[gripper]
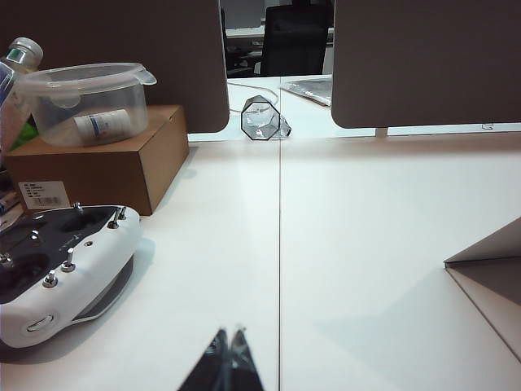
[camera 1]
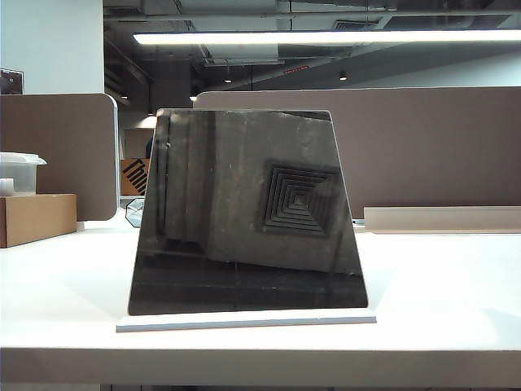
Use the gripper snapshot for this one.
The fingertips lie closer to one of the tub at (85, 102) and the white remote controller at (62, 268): the white remote controller.
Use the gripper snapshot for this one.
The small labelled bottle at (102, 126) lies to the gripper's left.
